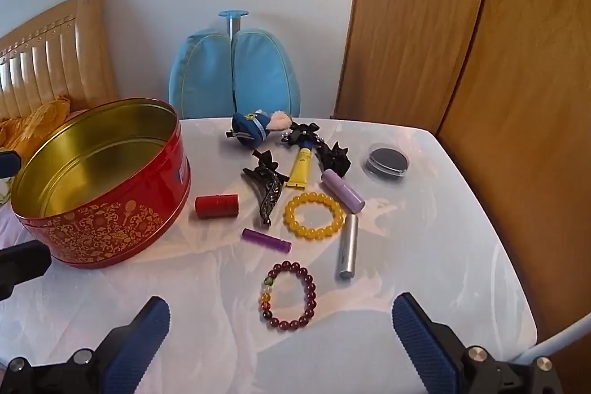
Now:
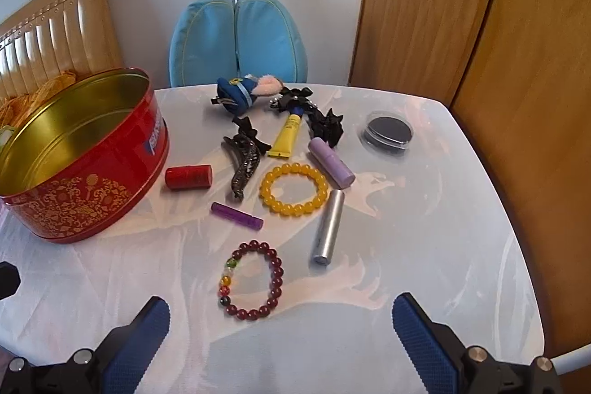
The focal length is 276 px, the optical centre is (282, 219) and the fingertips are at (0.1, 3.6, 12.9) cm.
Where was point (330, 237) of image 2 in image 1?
[351, 255]
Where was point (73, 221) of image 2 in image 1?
[106, 246]
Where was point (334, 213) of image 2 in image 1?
[352, 235]
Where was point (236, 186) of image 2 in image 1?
[264, 214]
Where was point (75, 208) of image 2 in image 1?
[110, 234]
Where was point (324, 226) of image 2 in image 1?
[345, 246]
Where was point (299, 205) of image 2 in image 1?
[321, 229]
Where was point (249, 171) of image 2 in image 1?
[273, 200]
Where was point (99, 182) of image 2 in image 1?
[137, 209]
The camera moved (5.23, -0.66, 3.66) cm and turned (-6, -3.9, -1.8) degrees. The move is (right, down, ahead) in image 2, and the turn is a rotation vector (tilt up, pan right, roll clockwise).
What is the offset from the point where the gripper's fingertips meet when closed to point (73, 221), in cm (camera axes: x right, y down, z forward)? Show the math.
Match in image 1: (106, 246)
Lens distortion: too large to triangulate
Depth ≈ 24.1 cm
Right of the camera ≈ -23.1 cm
Down from the camera ≈ 0.2 cm
From the fingertips = (right, down, depth) - fingertips = (-23.1, 0.2, 24.1) - (0.1, 3.6, 12.9) = (-23.2, -3.4, 11.2) cm
Would the fingertips close on that exact spot? no
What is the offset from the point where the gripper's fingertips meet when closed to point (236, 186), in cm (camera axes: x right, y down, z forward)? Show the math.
Match in image 1: (264, 214)
Lens distortion: small
Corrected for the turn = (264, 214) rotated by (6, 3.9, 1.8) degrees = (283, 185)
Disparity in x = 283 - 236 = 47 px
Pixels from centre = 283 - 282 = 1 px
Depth = (focal length · move right - pixels from centre · move ahead) / disparity = (276 · 5.23 - 1 · 3.66) / 47 = (1443.48 - 3.66) / 47 = 1439.82 / 47 = 30.6 cm
Right of the camera ≈ -5.2 cm
Down from the camera ≈ -3.8 cm
From the fingertips = (right, down, depth) - fingertips = (-5.2, -3.8, 30.6) - (0.1, 3.6, 12.9) = (-5.3, -7.4, 17.7) cm
Would the fingertips close on that exact spot? no
